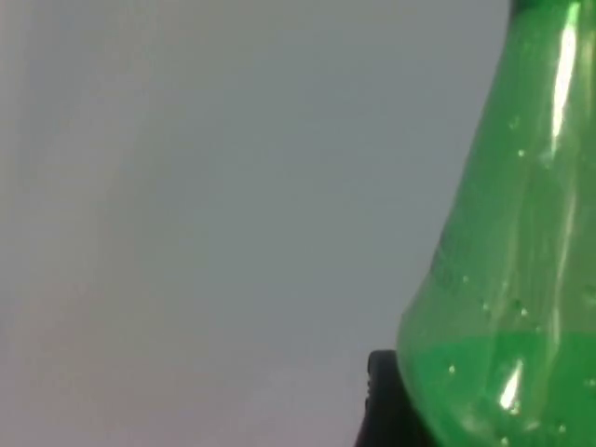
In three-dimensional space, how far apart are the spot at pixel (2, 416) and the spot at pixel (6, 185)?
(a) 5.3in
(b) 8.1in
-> a
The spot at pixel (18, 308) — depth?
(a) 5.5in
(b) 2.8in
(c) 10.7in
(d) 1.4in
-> c
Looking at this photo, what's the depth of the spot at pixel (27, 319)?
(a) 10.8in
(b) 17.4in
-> a
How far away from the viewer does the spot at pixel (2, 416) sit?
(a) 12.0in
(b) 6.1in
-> a
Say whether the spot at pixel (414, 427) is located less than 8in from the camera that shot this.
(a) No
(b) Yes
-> b
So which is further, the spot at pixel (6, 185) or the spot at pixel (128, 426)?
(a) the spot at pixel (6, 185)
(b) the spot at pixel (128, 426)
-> b
